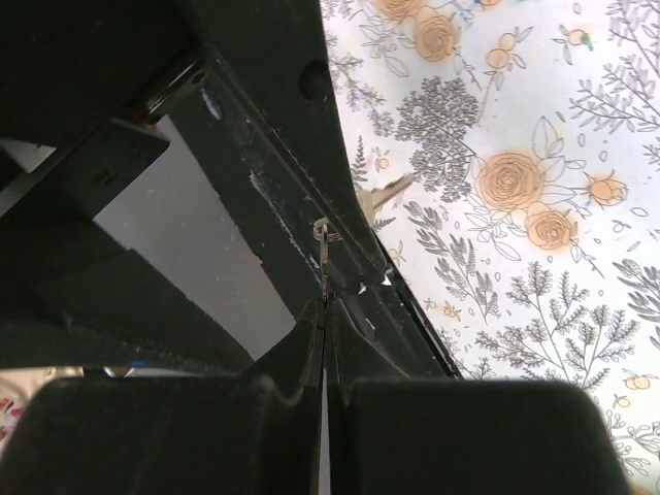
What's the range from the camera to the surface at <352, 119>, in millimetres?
I'd estimate 309 millimetres.
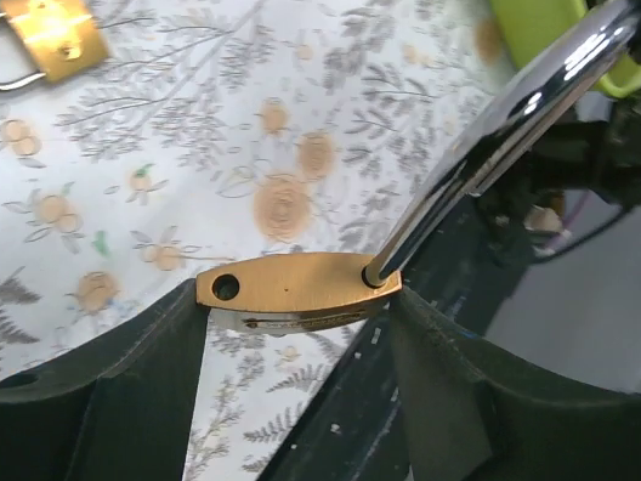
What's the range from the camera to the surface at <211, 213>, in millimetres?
I'd estimate 261 millimetres.
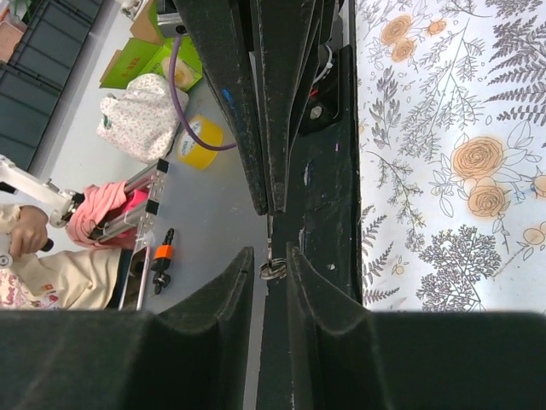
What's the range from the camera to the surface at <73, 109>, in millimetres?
I'd estimate 2127 millimetres.
